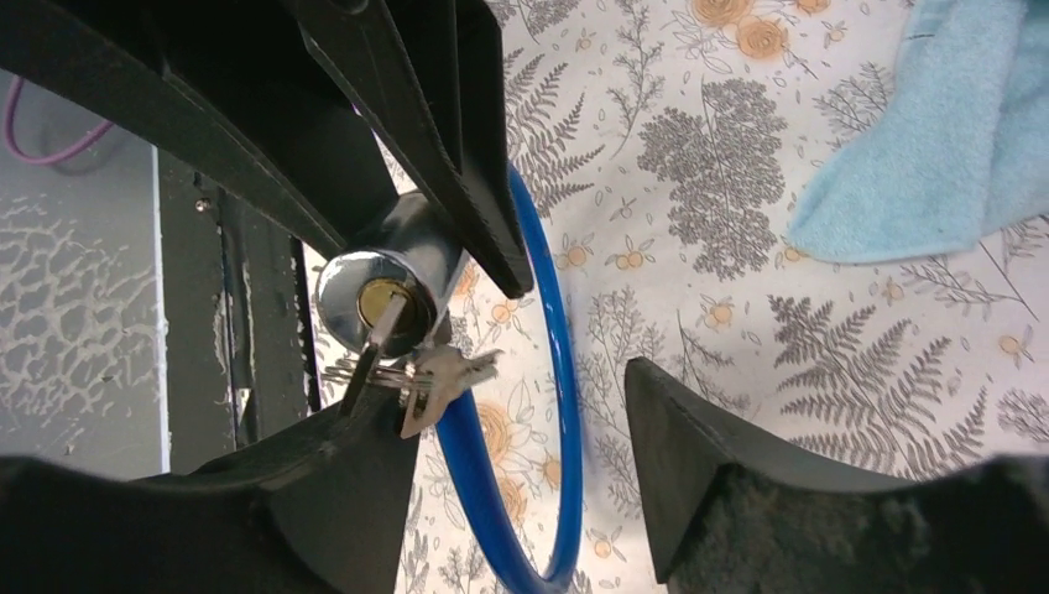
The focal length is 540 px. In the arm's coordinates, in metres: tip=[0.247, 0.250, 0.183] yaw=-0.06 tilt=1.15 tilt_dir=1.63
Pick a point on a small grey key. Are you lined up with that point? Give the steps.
Small grey key: at (442, 370)
Where the gripper would land, going straight down: (609, 407)
Error right in the image: about -0.011 m
Error up in the image: about -0.005 m (measured parallel to the ground, though from here the point appears above the landing spot)
Image right, in the arm's axes = (cos(yaw), sin(yaw)) = (cos(-0.06), sin(-0.06)) = (0.998, -0.060)
Image up, in the arm's axes = (-sin(yaw), cos(yaw)) = (0.060, 0.998)
Move = error right * image right + error up * image up = -0.011 * (0.998, -0.060) + (-0.005) * (0.060, 0.998) = (-0.011, -0.004) m
Target = tip + move = (0.247, 0.250) + (-0.011, -0.004) = (0.236, 0.246) m
Length of the move = sqrt((-0.011)^2 + (-0.004)^2) = 0.012 m
Lined up (within 0.02 m)? 0.012 < 0.02, so yes
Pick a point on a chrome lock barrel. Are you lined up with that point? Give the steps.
Chrome lock barrel: at (406, 265)
Where the gripper would land, going straight down: (609, 407)
Error right in the image: about -0.007 m
Error up in the image: about 0.012 m
Image right, in the arm's axes = (cos(yaw), sin(yaw)) = (cos(-0.06), sin(-0.06)) = (0.998, -0.060)
Image up, in the arm's axes = (-sin(yaw), cos(yaw)) = (0.060, 0.998)
Move = error right * image right + error up * image up = -0.007 * (0.998, -0.060) + 0.012 * (0.060, 0.998) = (-0.006, 0.012) m
Target = tip + move = (0.247, 0.250) + (-0.006, 0.012) = (0.241, 0.262) m
Length of the move = sqrt((-0.006)^2 + 0.012^2) = 0.013 m
Lined up (within 0.02 m)? 0.013 < 0.02, so yes
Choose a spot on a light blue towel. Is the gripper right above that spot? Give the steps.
Light blue towel: at (938, 178)
Where the gripper would land, going straight down: (609, 407)
Error right in the image: about 0.173 m
Error up in the image: about 0.105 m
Image right, in the arm's axes = (cos(yaw), sin(yaw)) = (cos(-0.06), sin(-0.06)) = (0.998, -0.060)
Image up, in the arm's axes = (-sin(yaw), cos(yaw)) = (0.060, 0.998)
Move = error right * image right + error up * image up = 0.173 * (0.998, -0.060) + 0.105 * (0.060, 0.998) = (0.179, 0.094) m
Target = tip + move = (0.247, 0.250) + (0.179, 0.094) = (0.426, 0.344) m
Length of the move = sqrt(0.179^2 + 0.094^2) = 0.202 m
Lined up (within 0.02 m)? 0.202 >= 0.02, so no
